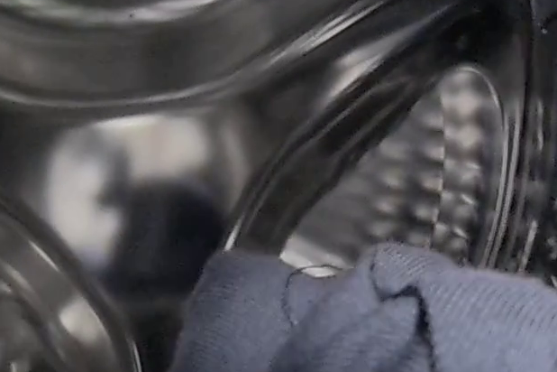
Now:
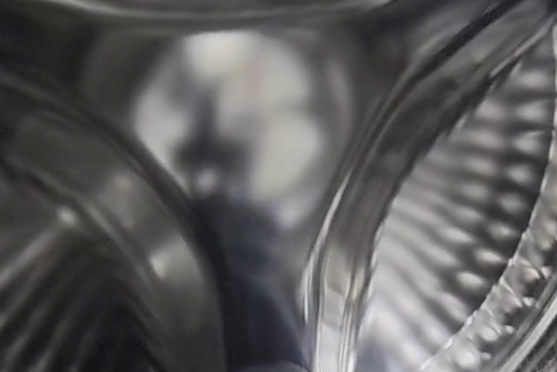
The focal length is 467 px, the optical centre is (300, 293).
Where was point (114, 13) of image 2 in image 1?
[24, 102]
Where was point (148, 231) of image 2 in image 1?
[59, 295]
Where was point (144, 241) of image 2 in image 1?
[55, 303]
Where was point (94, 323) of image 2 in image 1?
out of view
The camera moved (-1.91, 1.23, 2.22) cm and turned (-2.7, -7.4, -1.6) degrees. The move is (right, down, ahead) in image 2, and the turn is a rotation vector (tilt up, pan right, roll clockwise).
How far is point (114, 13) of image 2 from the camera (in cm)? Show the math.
Same point in image 1: (24, 102)
Lens distortion: too large to triangulate
Depth by eye ~ 14.3 cm
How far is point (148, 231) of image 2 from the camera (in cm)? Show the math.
Same point in image 1: (59, 295)
Lens distortion: too large to triangulate
Depth by eye ~ 18.0 cm
